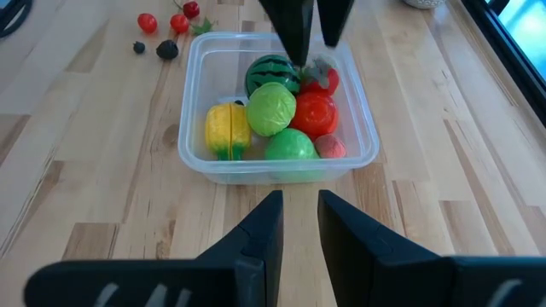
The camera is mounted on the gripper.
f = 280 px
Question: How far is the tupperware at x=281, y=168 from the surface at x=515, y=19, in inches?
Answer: 21.9

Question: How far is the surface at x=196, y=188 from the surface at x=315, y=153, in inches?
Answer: 4.8

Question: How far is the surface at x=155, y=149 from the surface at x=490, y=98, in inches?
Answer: 17.9

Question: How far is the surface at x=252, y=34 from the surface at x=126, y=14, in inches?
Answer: 9.5

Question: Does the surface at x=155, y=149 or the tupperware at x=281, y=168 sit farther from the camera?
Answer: surface at x=155, y=149

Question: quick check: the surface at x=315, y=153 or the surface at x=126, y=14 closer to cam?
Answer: surface at x=315, y=153

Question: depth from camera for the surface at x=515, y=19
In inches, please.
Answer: 19.2

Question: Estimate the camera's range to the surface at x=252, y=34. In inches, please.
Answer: 12.2

